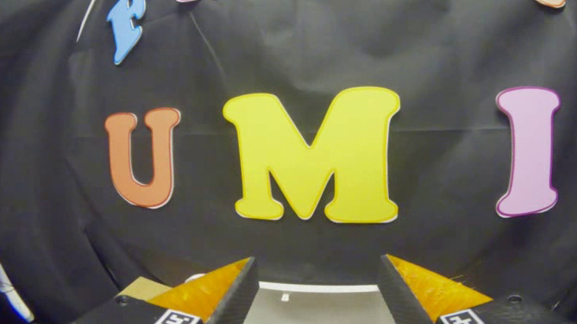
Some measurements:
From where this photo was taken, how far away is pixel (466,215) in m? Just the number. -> 0.394
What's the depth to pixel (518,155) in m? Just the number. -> 0.328
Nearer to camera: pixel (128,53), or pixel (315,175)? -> pixel (315,175)
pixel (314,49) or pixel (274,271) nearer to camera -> pixel (314,49)
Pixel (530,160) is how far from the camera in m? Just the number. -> 0.317
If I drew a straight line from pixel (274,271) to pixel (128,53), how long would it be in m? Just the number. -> 0.805
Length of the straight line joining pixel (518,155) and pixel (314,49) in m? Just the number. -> 0.471
